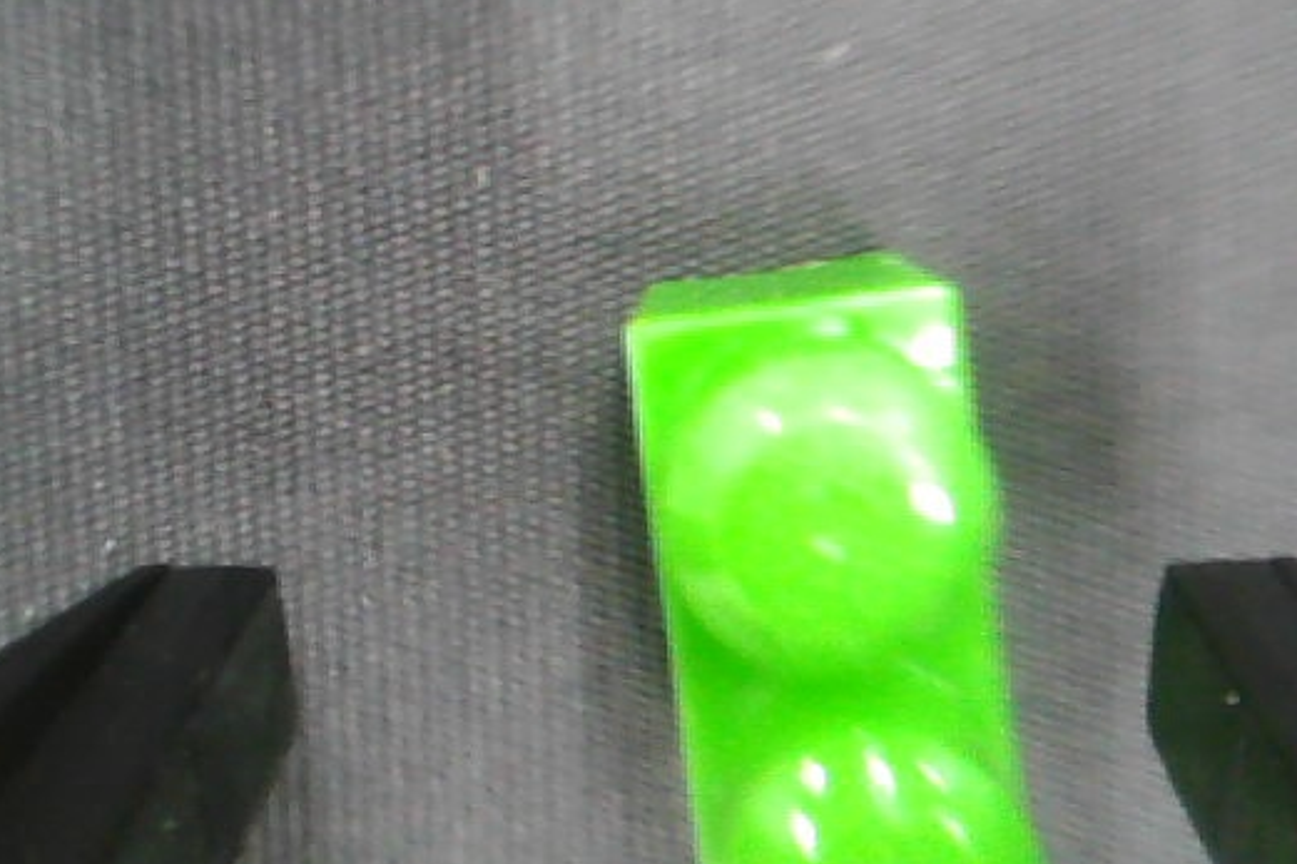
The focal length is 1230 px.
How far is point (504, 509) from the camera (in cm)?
15.0
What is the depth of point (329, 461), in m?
0.151
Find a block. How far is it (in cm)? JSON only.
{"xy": [817, 464], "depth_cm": 10.5}
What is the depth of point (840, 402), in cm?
10.7
